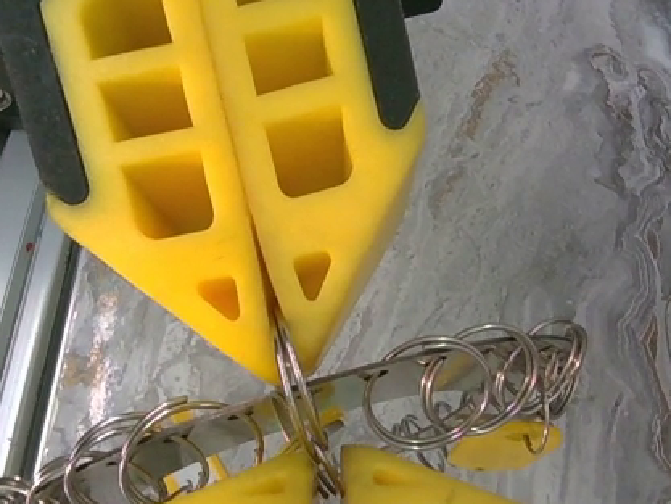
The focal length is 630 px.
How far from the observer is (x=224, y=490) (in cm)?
7.7

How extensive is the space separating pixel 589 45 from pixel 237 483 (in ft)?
1.20

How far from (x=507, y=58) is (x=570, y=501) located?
0.780 ft

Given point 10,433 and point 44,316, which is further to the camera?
point 44,316

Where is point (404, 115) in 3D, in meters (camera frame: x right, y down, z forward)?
(0.009, -0.018, 0.083)

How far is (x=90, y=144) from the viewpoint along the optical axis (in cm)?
7.9

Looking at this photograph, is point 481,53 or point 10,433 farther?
point 481,53

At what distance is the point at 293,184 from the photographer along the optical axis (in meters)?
0.09

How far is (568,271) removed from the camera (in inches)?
11.76

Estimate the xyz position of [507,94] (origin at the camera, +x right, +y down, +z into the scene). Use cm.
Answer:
(9.6, -8.8, 34.9)

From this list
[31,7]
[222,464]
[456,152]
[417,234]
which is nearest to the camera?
[31,7]

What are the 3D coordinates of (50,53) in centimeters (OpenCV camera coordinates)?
(-3.6, -2.5, 7.9)

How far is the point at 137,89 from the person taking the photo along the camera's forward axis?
8.1 centimetres

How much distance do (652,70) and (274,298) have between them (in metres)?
0.36

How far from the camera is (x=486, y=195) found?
316 millimetres

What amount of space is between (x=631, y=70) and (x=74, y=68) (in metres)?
0.36

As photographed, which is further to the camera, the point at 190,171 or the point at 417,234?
the point at 417,234

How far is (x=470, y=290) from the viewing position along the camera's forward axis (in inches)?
11.47

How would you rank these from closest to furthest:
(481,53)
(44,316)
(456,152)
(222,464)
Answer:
(222,464) < (44,316) < (456,152) < (481,53)

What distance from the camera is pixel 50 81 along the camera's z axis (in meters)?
0.08

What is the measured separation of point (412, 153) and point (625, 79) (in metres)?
0.33

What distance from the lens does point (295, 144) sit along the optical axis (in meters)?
0.09

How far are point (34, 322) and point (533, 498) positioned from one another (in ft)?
0.73
